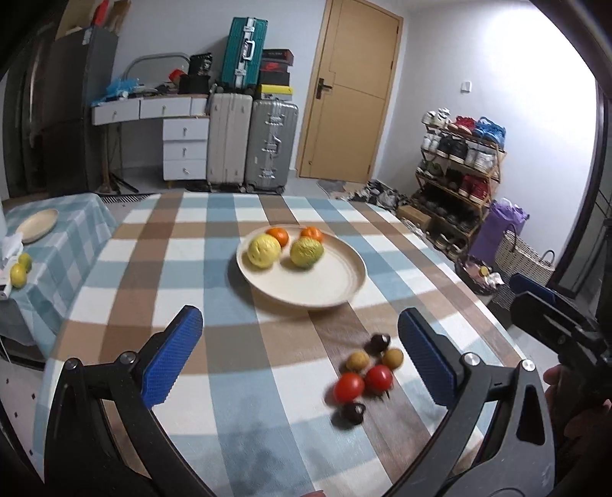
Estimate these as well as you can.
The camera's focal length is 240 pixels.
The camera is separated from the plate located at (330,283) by 349 millimetres.
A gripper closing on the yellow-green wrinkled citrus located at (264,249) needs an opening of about 43 millimetres.
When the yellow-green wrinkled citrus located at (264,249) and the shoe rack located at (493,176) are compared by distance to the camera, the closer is the yellow-green wrinkled citrus.
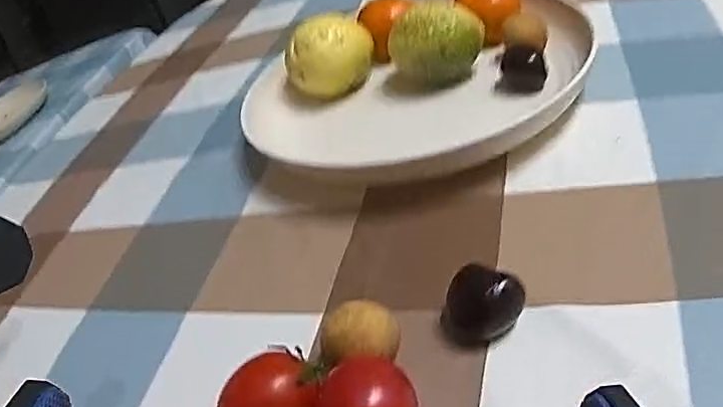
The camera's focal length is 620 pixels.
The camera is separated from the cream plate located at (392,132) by 315 millimetres.
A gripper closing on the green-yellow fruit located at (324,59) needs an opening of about 50 millimetres.
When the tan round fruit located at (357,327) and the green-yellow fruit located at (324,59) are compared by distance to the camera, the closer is the tan round fruit.
